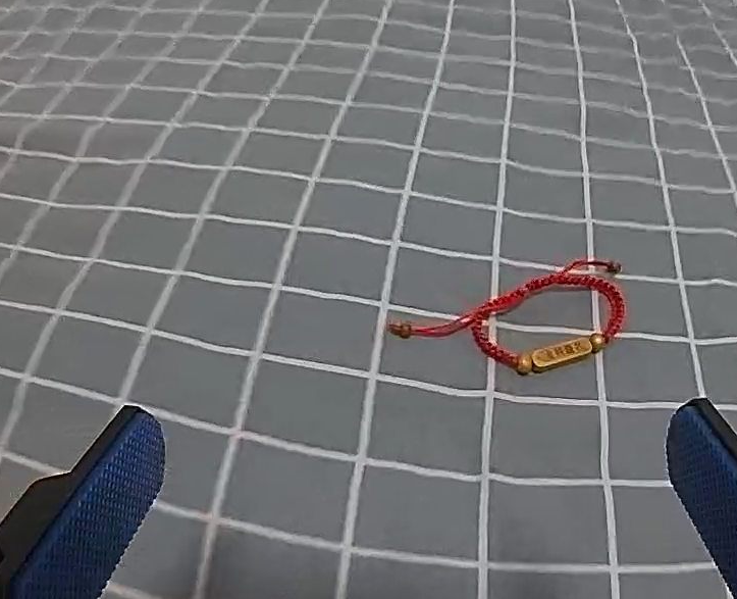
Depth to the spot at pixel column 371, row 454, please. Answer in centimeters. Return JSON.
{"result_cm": 24.0}
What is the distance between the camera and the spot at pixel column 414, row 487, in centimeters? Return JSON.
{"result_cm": 23.2}
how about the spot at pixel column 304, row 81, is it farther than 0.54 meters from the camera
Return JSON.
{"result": false}
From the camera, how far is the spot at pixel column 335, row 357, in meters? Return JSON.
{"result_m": 0.266}
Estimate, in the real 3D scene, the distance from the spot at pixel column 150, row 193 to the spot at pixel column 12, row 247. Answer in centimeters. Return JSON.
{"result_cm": 8.4}
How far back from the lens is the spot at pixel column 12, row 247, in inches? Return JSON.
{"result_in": 11.8}
